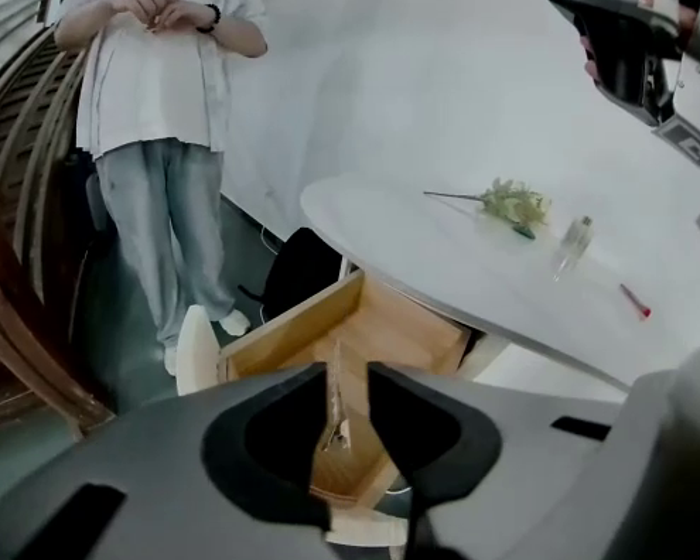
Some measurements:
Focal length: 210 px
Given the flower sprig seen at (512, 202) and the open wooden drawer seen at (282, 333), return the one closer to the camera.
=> the open wooden drawer
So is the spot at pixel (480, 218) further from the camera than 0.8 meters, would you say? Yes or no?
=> no
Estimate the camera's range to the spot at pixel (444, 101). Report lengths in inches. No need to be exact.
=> about 20 inches
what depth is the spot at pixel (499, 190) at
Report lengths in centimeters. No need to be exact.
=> about 45 centimeters
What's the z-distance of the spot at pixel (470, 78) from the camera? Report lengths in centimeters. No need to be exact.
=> about 43 centimeters
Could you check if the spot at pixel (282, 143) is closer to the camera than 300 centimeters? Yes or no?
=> yes
